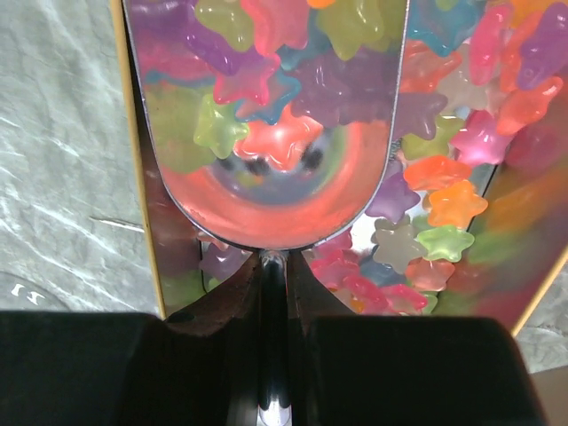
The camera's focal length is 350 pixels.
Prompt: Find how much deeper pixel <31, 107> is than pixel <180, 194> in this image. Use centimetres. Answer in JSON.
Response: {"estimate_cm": 2.4}

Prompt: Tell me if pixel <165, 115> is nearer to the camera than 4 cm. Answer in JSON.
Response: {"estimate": false}

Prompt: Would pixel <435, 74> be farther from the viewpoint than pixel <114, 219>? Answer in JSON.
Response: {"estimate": false}

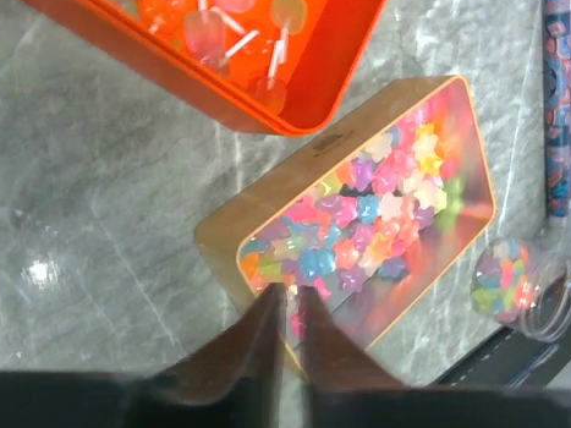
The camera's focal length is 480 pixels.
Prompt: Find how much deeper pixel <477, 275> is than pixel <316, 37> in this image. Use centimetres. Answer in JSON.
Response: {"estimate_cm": 15.0}

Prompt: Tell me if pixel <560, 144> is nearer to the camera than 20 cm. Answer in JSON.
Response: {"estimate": false}

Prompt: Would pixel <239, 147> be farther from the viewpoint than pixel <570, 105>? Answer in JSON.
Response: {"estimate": false}

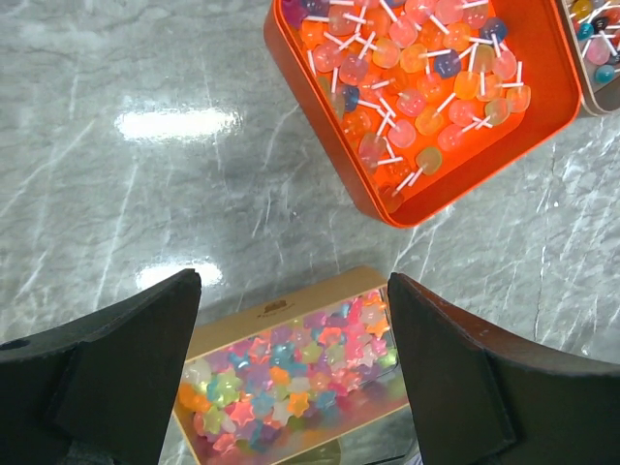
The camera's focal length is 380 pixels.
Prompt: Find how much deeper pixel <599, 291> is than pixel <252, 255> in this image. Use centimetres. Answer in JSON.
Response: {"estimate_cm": 9.7}

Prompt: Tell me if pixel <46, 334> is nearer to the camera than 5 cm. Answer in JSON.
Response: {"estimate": false}

